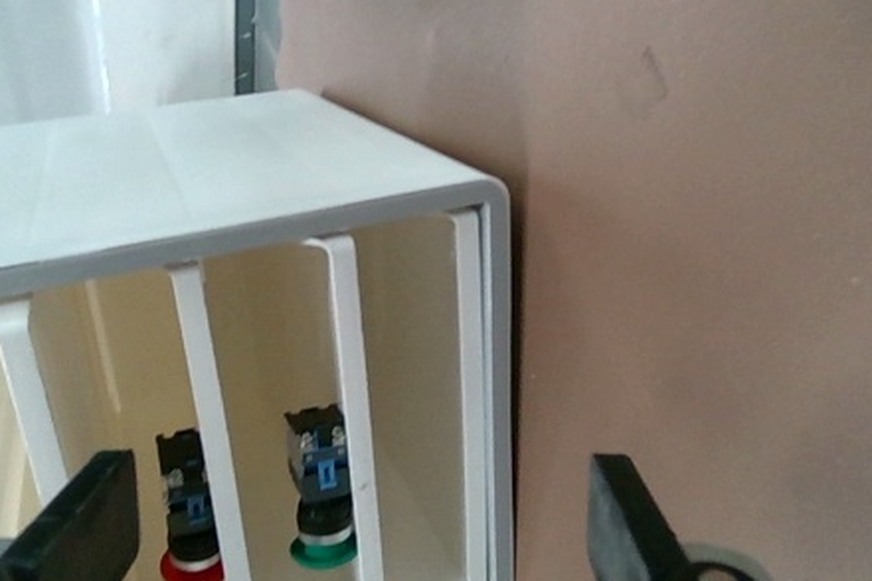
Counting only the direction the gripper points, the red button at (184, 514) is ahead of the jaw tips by 8 inches.
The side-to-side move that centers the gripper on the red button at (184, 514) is 4 inches to the left.
